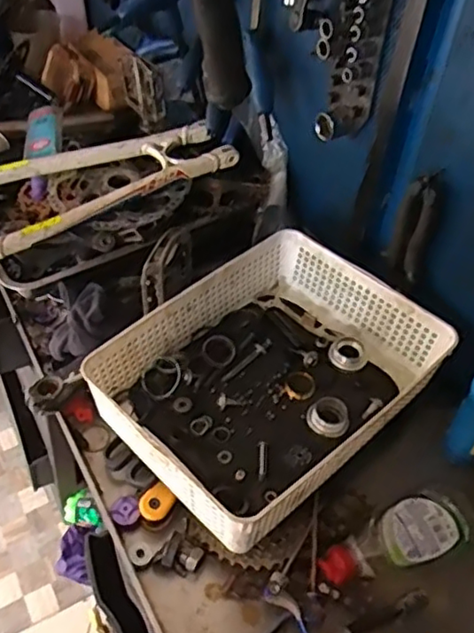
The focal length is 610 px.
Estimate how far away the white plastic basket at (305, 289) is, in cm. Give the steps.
Edges: (156, 476), (372, 274)
Actual size ≈ 32.2 cm
Size in the image = √((372 - 156)² + (476 - 274)²) = 296 px
Distance = focal length · actual size / size in the image = 610 · 32.2 / 296 = 66.4 cm
